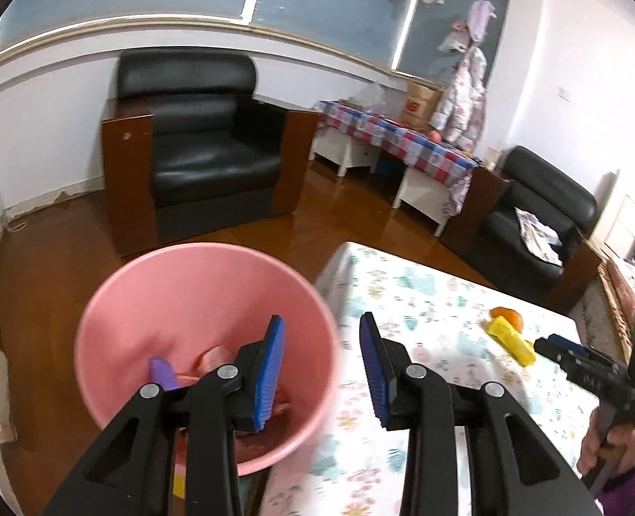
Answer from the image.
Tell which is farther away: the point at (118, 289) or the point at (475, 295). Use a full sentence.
Of the point at (118, 289) and the point at (475, 295), the more distant from the viewpoint is the point at (475, 295).
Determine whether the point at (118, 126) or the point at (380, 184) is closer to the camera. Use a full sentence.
Between the point at (380, 184) and the point at (118, 126), the nearer to the camera turns out to be the point at (118, 126).
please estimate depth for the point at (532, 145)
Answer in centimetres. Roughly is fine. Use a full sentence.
From the lens, the point at (532, 145) is about 136 cm away.
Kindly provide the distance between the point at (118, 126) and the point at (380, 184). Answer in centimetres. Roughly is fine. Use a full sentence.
The distance separating the point at (118, 126) and the point at (380, 184) is roughly 188 cm.
